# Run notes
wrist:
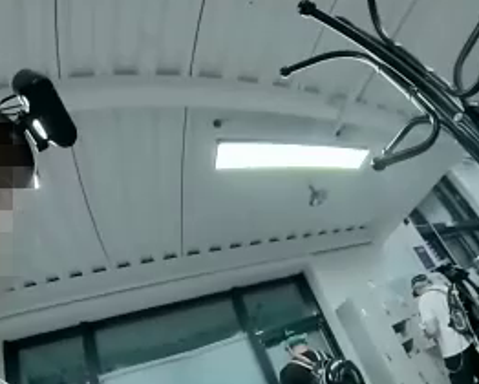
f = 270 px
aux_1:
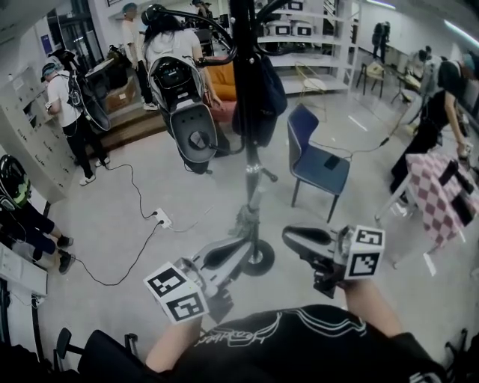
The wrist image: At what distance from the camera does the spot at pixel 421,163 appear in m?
Roughly 2.94 meters
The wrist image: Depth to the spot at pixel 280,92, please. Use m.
Roughly 1.91 meters
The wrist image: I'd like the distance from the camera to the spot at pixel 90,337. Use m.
Roughly 2.77 meters
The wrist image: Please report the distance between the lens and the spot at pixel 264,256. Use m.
Roughly 3.22 meters
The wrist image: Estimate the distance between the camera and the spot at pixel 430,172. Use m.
Roughly 3.12 meters
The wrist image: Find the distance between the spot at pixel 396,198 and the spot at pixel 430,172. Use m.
Roughly 0.59 meters
